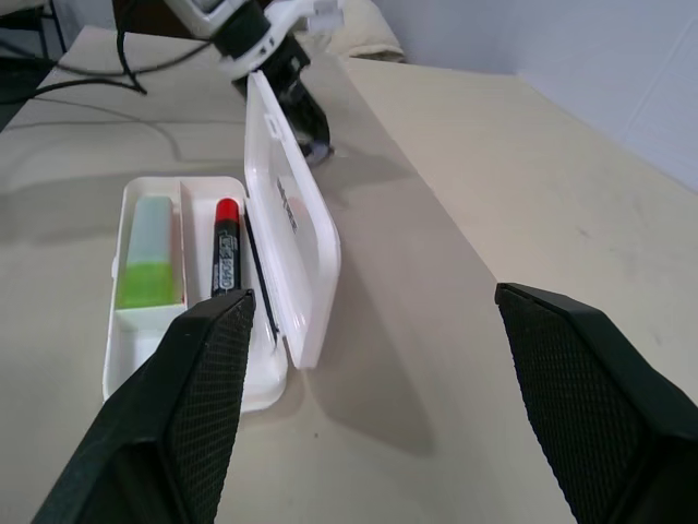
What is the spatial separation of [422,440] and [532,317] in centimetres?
15.1

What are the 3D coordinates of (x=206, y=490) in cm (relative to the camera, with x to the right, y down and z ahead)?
(-2.2, 3.7, 6.9)

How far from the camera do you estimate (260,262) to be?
0.894 ft

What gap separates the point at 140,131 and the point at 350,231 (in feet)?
0.739

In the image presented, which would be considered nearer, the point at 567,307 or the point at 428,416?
the point at 567,307

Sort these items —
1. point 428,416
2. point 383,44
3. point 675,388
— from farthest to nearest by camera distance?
point 383,44, point 428,416, point 675,388

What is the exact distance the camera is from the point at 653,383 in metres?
0.062

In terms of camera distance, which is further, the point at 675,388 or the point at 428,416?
the point at 428,416

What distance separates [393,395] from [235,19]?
0.284 meters

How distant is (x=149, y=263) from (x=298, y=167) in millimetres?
121

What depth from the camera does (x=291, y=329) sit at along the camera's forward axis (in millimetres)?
227

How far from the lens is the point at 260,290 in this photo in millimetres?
271

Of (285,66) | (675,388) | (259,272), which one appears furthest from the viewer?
(285,66)

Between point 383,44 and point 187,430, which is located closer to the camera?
point 187,430

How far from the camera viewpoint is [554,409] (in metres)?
0.076

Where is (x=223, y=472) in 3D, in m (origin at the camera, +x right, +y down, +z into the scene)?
(-0.021, 0.038, 0.077)

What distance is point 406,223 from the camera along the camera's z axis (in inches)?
14.52

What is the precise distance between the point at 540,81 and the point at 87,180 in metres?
0.750

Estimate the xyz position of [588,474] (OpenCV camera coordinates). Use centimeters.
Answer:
(3.9, 3.4, 6.7)

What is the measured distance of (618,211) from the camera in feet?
1.523

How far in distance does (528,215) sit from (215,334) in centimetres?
40.5

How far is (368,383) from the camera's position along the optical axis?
0.237 meters

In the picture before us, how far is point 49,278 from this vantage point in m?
0.251
